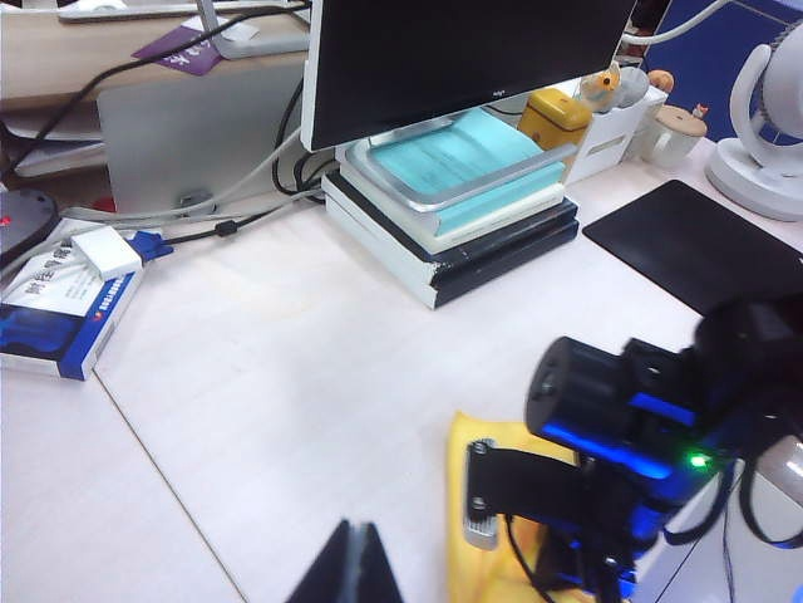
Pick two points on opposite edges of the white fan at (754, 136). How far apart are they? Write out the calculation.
Physical span ≈ 27.2 cm
Edge pixels: (754, 49), (754, 210)
Span in pixels = 210 - 49 = 161 px
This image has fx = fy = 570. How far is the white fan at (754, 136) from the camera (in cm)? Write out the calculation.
Depth = focal length · physical span / span in pixels = 570 · 27.2 / 161 = 96.3 cm
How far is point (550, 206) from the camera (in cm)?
77.0
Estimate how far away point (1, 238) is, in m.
0.540
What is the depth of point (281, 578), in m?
0.416
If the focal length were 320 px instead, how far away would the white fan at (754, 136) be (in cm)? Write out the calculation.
Depth = focal length · physical span / span in pixels = 320 · 27.2 / 161 = 54.1 cm
